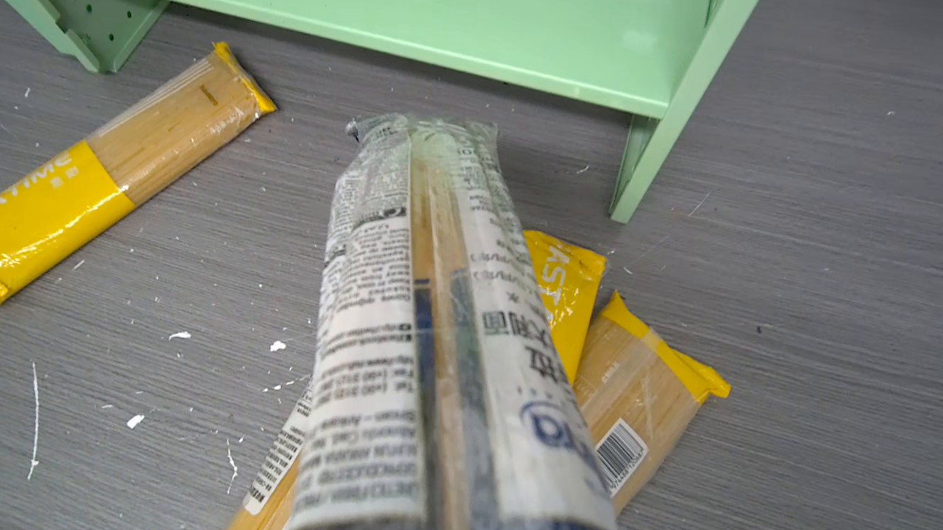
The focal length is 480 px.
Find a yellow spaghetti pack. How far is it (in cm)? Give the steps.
Pixel: (85, 190)
Edges: (79, 143), (128, 213)
Apparent size = sqrt((128 - 79)**2 + (213 - 143)**2) = 85 px
Actual size ~ 6.8 cm
Distance from the camera = focal length * actual size / apparent size = 480 * 6.8 / 85 = 38.4 cm
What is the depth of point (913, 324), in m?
0.330
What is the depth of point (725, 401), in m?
0.316
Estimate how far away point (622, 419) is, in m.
0.289
